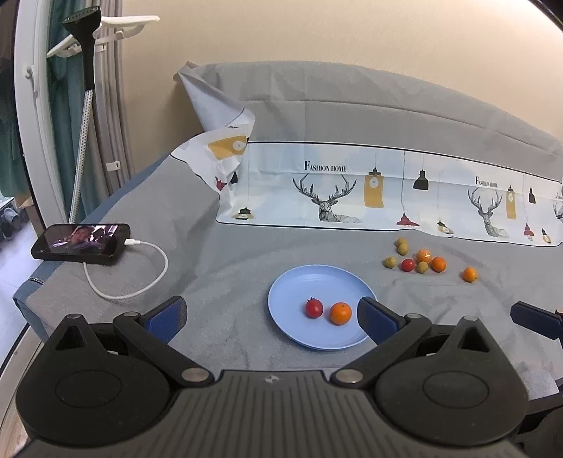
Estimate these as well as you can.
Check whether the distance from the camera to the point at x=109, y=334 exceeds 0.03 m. yes
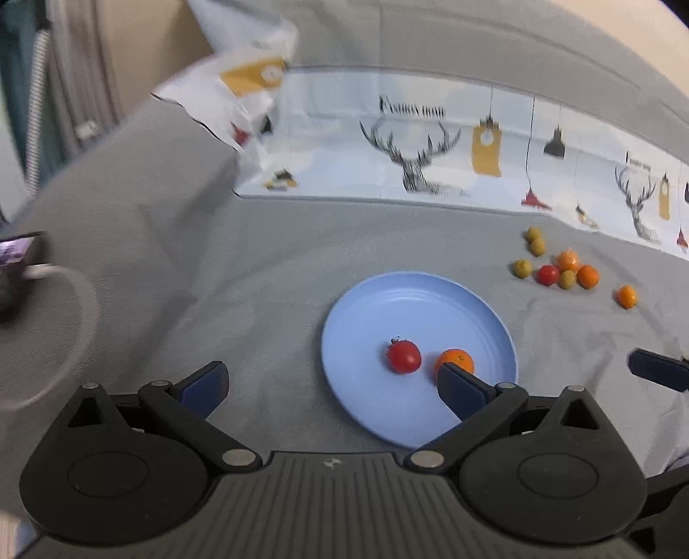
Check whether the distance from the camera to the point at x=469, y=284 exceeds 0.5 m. no
